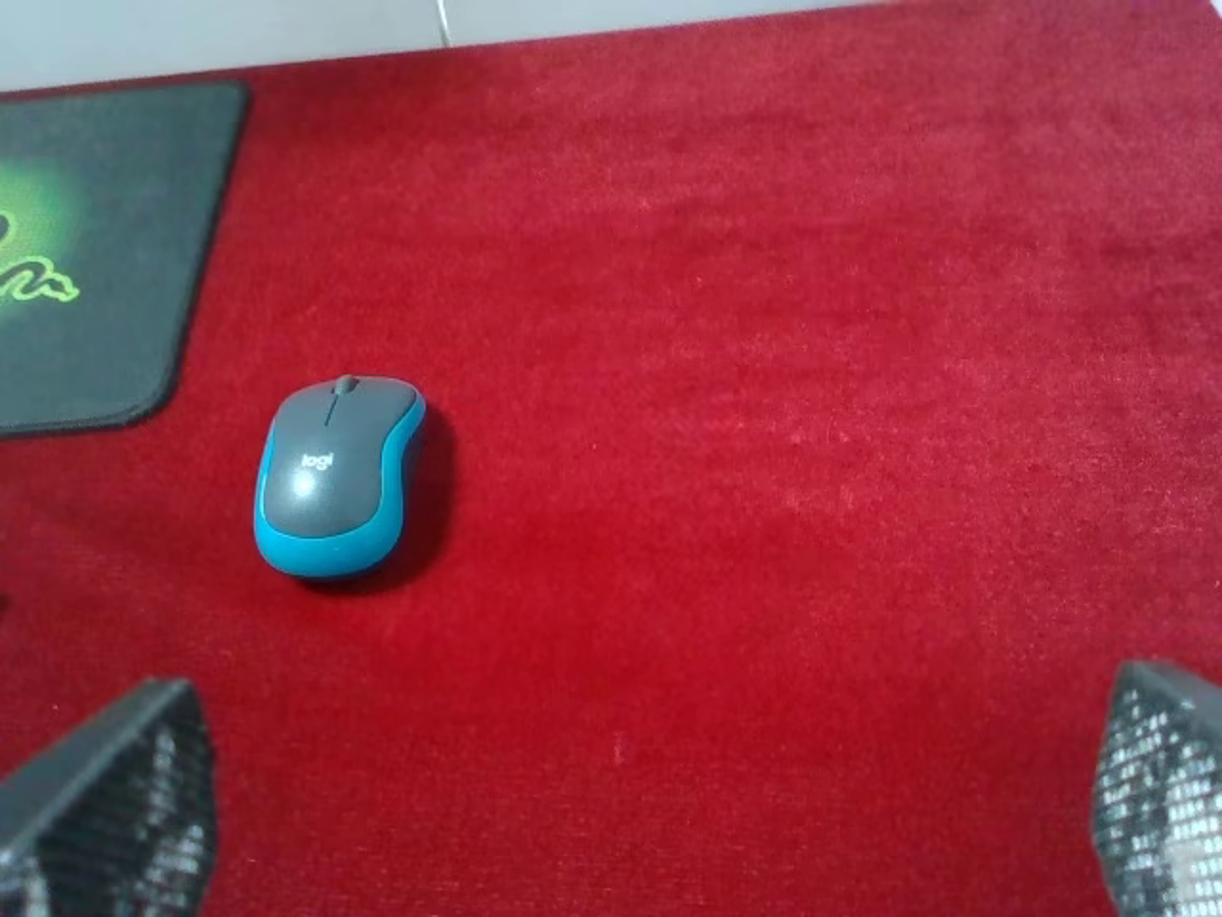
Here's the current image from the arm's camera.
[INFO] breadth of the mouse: 54mm.
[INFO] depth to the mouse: 425mm.
